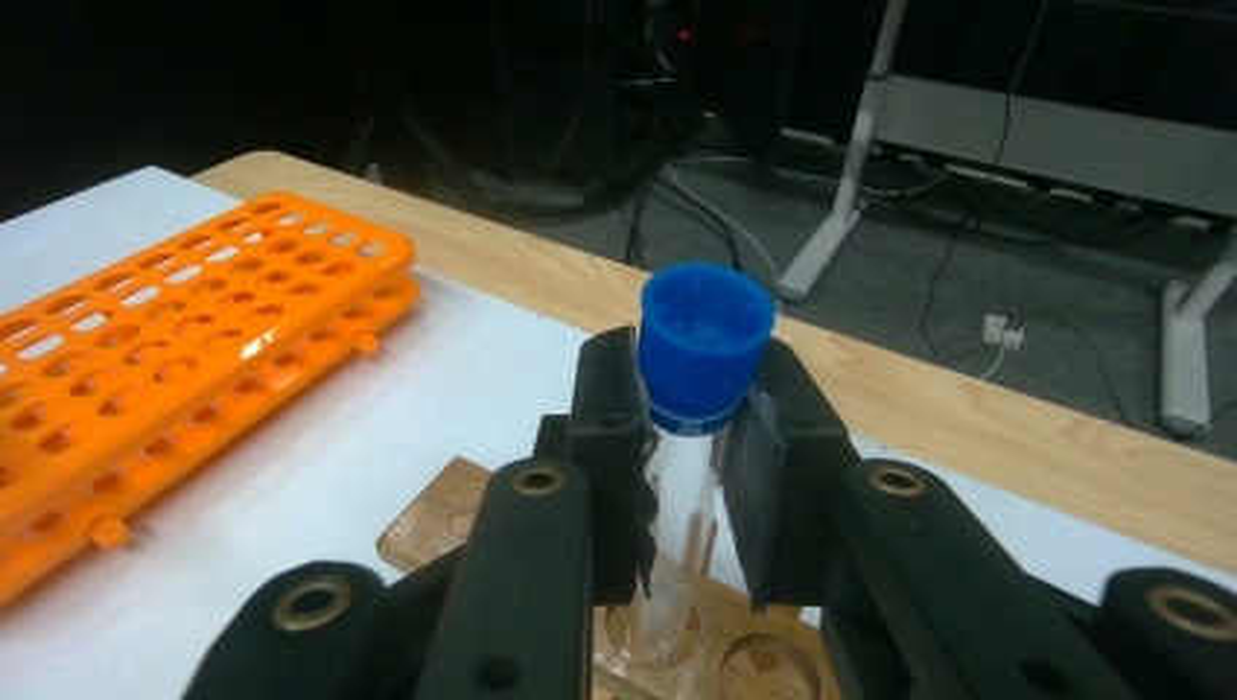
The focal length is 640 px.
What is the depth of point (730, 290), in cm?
8.4
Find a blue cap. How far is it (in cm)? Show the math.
Position in the image: (707, 322)
Opposite edges: (706, 263), (706, 433)
Apparent span = 433 - 263 = 170 px
Real span: about 2.3 cm
Distance = focal length * real span / apparent span = 640 * 2.3 / 170 = 8.7 cm
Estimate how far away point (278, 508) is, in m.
0.277
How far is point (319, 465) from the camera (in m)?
0.295
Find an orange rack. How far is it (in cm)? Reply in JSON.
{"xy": [161, 354], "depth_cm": 28.1}
